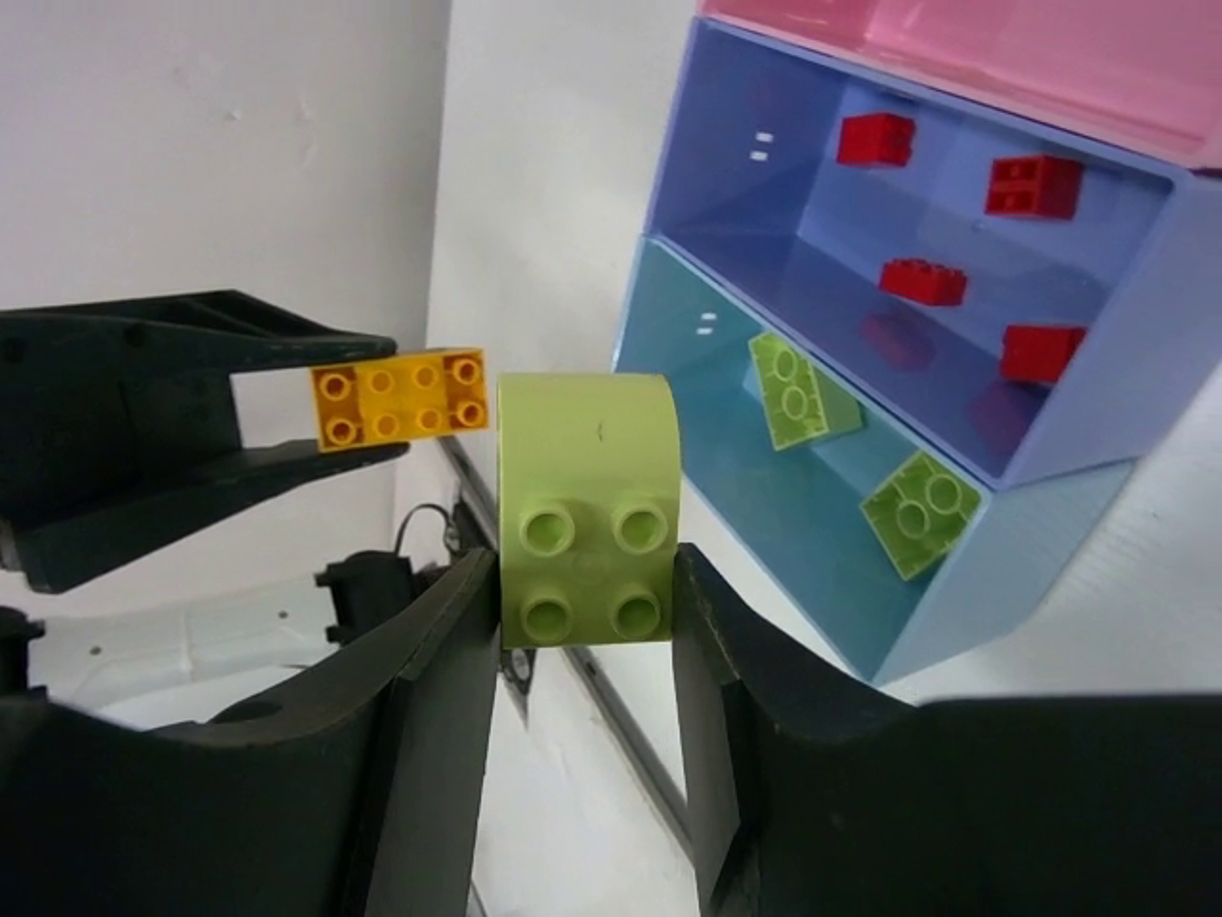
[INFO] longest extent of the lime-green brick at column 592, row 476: 4.9 centimeters
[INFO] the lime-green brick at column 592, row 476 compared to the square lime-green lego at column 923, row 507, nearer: the lime-green brick
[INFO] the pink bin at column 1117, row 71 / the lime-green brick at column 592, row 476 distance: 19.3 centimeters
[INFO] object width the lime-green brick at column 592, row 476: 3.1 centimeters
